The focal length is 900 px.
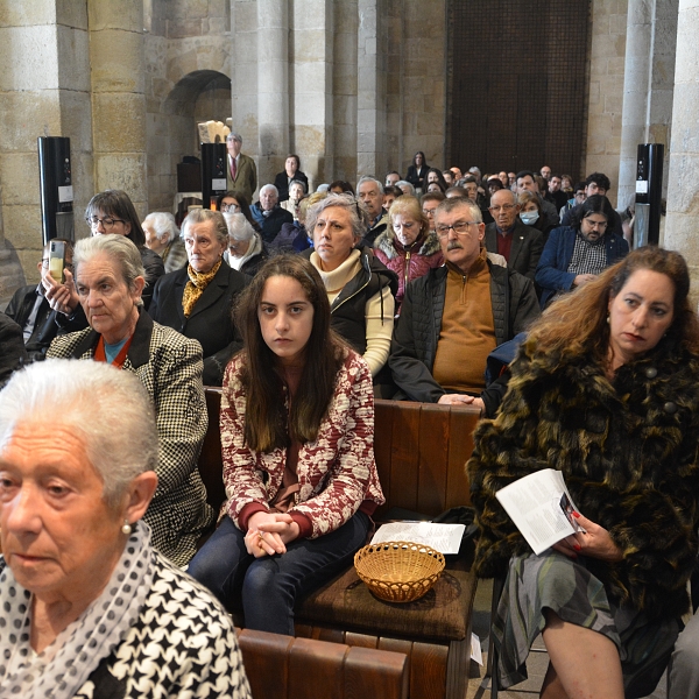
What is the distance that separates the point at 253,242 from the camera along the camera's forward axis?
6035mm

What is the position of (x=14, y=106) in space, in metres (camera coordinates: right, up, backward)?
(-2.59, 1.88, -6.94)

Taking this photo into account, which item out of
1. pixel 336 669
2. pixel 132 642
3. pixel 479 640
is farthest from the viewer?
pixel 479 640

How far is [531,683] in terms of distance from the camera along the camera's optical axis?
10.7ft

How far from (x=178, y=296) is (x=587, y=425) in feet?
8.17

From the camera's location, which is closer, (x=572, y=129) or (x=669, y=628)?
(x=669, y=628)

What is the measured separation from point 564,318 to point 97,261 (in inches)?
64.6

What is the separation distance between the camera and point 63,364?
166 cm

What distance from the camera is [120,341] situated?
3.21 m

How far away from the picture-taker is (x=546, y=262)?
6.18 m

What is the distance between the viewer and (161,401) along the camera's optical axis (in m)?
3.07

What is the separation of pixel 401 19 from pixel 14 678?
19171mm

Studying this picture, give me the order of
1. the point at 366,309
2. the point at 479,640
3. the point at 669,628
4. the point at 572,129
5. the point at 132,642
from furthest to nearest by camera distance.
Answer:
1. the point at 572,129
2. the point at 366,309
3. the point at 479,640
4. the point at 669,628
5. the point at 132,642

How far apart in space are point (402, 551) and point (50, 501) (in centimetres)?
156

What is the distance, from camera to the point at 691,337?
2.88 meters

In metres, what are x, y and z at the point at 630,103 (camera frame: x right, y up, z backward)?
(4.74, 4.15, -15.10)

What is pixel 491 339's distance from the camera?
4.32 metres

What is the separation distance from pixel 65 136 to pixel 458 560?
502cm

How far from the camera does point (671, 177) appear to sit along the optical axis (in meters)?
5.77

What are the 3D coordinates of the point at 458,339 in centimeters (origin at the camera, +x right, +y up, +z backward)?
(53, 5, -434)

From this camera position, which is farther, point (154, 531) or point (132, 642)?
point (154, 531)

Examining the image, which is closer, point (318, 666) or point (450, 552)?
point (318, 666)

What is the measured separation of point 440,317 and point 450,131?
53.9 ft
